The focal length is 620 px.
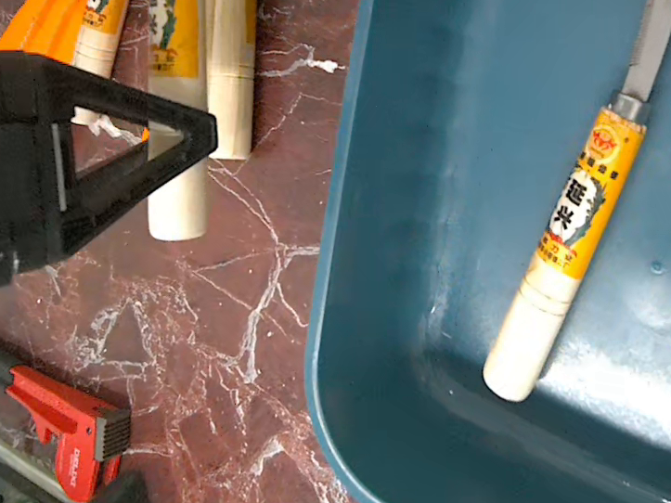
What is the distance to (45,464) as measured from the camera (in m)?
0.54

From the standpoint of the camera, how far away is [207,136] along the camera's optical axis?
0.28 metres

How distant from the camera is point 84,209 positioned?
24.6 cm

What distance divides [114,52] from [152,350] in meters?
0.19

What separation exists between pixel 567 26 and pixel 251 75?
185 mm

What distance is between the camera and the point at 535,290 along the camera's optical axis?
262 millimetres

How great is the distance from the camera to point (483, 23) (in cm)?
28.1

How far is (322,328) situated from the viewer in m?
0.28

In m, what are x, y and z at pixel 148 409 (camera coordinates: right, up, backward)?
(-0.116, -0.092, -0.467)

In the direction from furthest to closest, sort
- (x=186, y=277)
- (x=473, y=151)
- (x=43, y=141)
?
(x=186, y=277)
(x=473, y=151)
(x=43, y=141)

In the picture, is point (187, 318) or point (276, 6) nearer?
point (276, 6)

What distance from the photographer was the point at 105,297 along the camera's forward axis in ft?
1.58

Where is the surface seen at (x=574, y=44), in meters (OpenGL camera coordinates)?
(0.106, 0.086, -0.257)

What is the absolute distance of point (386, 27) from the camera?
0.823 ft

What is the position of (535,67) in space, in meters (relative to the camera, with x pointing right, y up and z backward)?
(0.092, 0.079, -0.269)

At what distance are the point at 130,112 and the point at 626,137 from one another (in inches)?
7.69

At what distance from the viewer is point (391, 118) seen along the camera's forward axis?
27.0 centimetres

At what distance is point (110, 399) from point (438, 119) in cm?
31.5

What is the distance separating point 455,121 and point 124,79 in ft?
0.84

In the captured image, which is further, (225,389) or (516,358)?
(225,389)

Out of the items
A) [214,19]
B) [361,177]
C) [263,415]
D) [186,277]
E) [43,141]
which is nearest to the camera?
[43,141]
